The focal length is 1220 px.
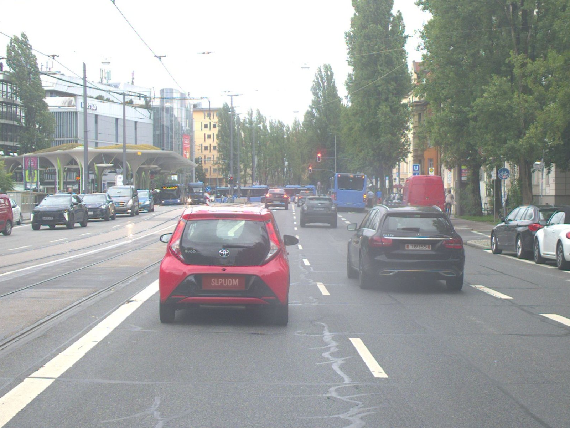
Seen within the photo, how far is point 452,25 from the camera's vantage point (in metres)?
64.1

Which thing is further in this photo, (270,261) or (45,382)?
(270,261)

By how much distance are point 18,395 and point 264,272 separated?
5.31 meters

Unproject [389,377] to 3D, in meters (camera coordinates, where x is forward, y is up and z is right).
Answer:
(10.84, -1.44, 0.93)

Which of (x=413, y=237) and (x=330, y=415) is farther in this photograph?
(x=413, y=237)

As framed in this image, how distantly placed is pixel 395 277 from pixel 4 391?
435 inches

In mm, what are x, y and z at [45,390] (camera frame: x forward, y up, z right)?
(9772, -1400, -1918)

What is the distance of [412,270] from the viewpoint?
1987 cm

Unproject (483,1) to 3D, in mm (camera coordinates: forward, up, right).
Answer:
(60471, 10426, 9809)

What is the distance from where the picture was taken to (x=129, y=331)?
14239 mm

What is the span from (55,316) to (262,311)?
2.99m

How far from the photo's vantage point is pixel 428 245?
1985 centimetres

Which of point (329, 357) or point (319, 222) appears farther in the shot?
point (319, 222)

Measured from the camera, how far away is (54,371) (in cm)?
1075

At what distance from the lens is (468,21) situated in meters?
64.2

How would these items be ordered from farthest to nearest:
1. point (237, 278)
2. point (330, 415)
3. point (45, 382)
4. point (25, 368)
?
point (237, 278) > point (25, 368) > point (45, 382) > point (330, 415)

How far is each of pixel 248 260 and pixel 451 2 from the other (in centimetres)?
4961

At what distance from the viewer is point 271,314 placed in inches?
581

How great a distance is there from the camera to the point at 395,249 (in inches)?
784

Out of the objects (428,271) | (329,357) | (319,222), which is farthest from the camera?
(319,222)

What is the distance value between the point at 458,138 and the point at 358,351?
5129 cm

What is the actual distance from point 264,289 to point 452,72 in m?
50.3

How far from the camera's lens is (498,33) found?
210ft
